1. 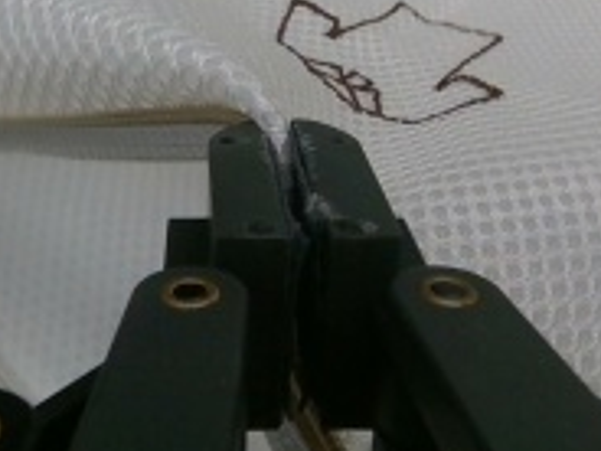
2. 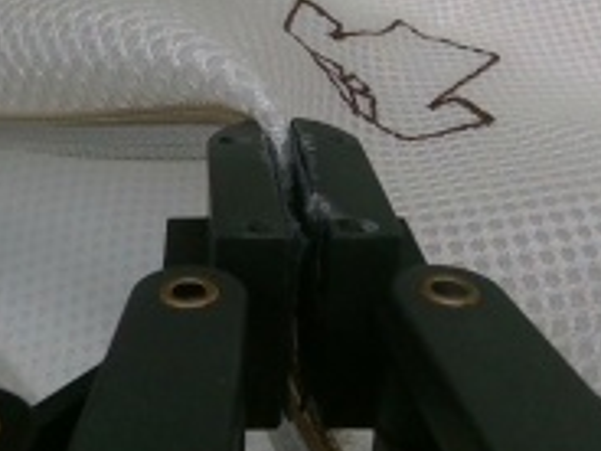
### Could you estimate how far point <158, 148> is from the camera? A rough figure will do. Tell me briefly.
Roughly 17 centimeters from the viewpoint.

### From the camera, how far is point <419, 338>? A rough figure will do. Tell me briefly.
7 centimeters from the camera.

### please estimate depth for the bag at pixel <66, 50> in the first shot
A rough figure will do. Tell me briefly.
It's 14 centimeters away.

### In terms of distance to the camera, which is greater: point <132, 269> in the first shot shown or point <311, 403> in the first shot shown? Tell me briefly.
That would be point <132, 269> in the first shot shown.

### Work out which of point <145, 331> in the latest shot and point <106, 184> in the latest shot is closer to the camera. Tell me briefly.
Point <145, 331> in the latest shot, by the look of it.

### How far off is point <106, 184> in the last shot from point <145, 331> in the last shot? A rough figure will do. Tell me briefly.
Estimated: 11 centimeters.

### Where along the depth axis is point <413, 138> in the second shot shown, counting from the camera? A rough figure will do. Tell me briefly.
19 centimeters, roughly.

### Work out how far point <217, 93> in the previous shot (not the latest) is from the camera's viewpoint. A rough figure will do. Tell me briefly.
The depth is 13 centimeters.

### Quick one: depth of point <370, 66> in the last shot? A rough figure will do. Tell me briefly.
Its depth is about 21 centimeters.

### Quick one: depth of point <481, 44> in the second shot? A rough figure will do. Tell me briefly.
That's 21 centimeters.

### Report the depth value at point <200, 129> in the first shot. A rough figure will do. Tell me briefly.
Close to 14 centimeters.

